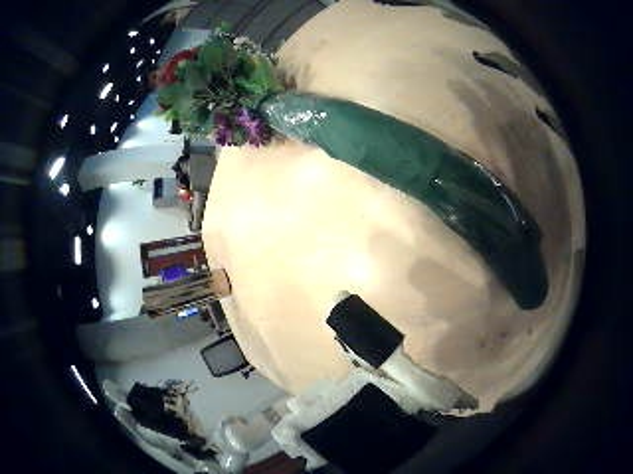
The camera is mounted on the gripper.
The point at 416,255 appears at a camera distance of 10 centimeters.
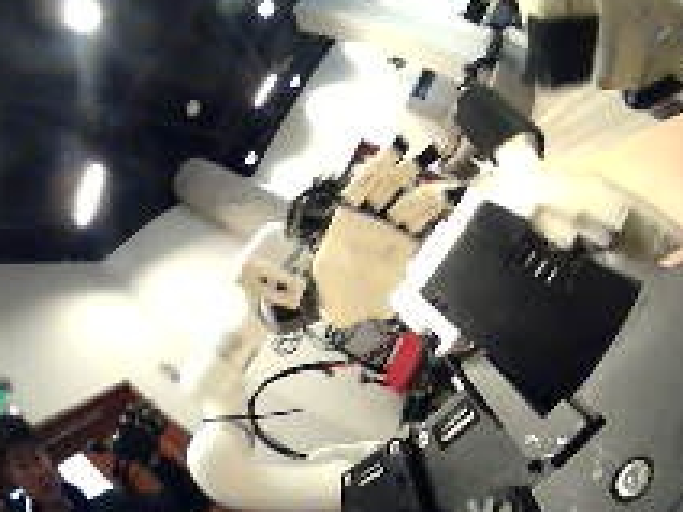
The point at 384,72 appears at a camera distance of 403 centimeters.
